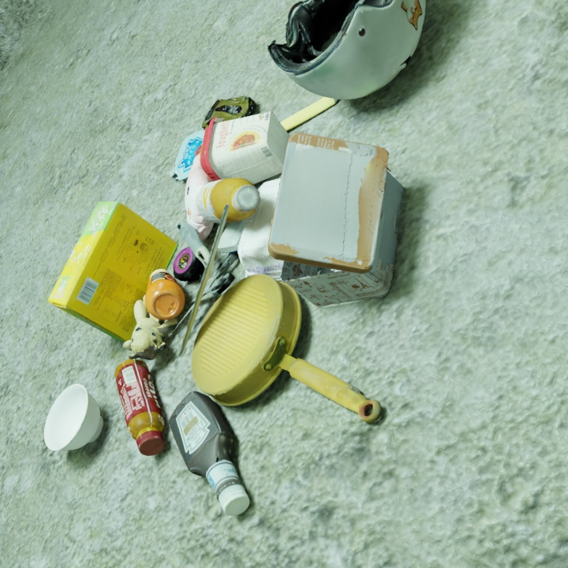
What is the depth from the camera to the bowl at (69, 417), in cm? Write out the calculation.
Opposite edges: (73, 384), (73, 449)
Physical size across the line of sight ≈ 11.3 cm
Size in the image = 449 - 384 = 65 px
Focal length ≈ 720 px
Distance from the camera = focal length · physical size / size in the image = 720 · 11.3 / 65 = 125.2 cm
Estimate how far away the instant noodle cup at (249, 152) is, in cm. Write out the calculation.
Opposite edges: (199, 149), (286, 149)
Physical size across the line of sight ≈ 14.6 cm
Size in the image = 286 - 199 = 87 px
Distance from the camera = focal length · physical size / size in the image = 720 · 14.6 / 87 = 120.8 cm
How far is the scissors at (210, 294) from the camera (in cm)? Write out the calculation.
Opposite edges: (227, 253), (176, 333)
Physical size across the line of sight ≈ 15.3 cm
Size in the image = √((227 - 176)² + (333 - 253)²) = 95 px
Distance from the camera = focal length · physical size / size in the image = 720 · 15.3 / 95 = 116.0 cm
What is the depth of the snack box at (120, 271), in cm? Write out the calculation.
Opposite edges: (140, 216), (85, 322)
Physical size across the line of sight ≈ 21.3 cm
Size in the image = √((140 - 85)² + (322 - 216)²) = 119 px
Distance from the camera = focal length · physical size / size in the image = 720 · 21.3 / 119 = 128.9 cm
